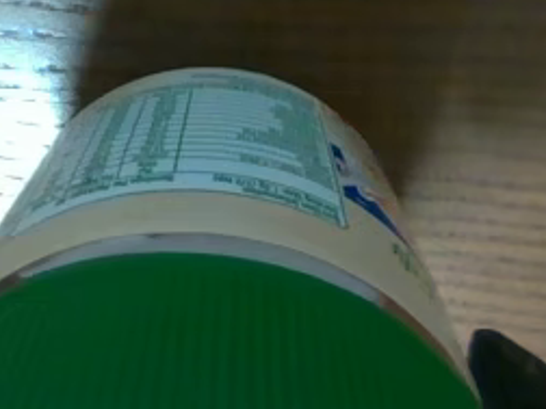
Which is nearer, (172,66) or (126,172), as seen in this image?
(126,172)

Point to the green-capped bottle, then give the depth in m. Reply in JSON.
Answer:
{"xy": [200, 185], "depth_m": 0.077}

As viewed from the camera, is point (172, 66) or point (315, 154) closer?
point (315, 154)

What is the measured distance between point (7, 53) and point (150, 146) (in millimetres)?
48

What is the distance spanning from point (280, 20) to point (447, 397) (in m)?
0.071

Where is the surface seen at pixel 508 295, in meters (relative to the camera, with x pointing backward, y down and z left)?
(-0.145, 0.017, -0.045)

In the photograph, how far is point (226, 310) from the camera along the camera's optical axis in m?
0.061

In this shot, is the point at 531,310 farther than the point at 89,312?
Yes

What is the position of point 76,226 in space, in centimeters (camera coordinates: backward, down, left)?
(-7.2, 0.2, 2.1)

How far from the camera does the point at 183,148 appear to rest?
0.281 feet

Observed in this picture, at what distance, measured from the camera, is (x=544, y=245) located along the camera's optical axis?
5.51 inches

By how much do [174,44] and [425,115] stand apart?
4.6 centimetres

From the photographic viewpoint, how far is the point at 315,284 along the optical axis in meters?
0.067

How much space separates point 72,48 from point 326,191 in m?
0.059

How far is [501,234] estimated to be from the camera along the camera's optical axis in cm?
13.8

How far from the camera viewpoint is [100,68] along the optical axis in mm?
120

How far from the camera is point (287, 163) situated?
0.086 m

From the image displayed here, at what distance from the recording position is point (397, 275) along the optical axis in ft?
0.257
